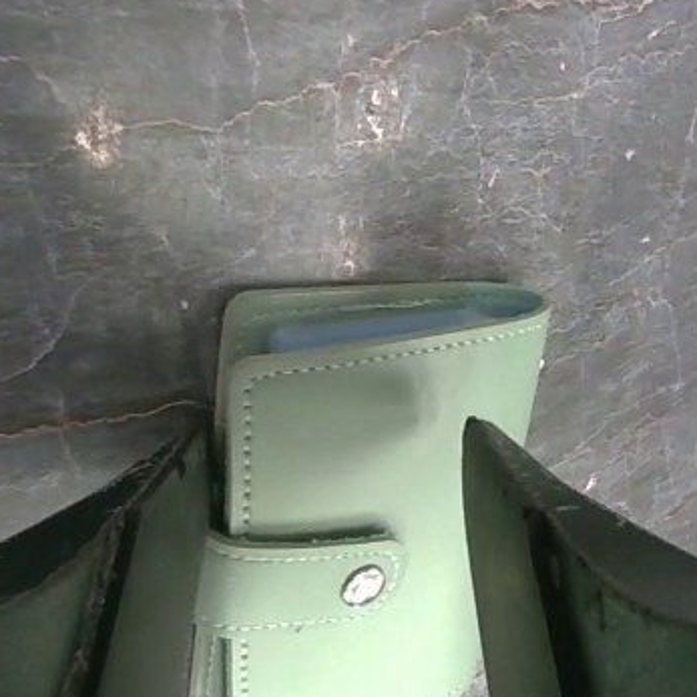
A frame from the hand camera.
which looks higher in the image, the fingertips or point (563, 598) the fingertips
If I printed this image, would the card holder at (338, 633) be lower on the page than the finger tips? yes
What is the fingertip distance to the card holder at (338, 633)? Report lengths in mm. about 44 millimetres
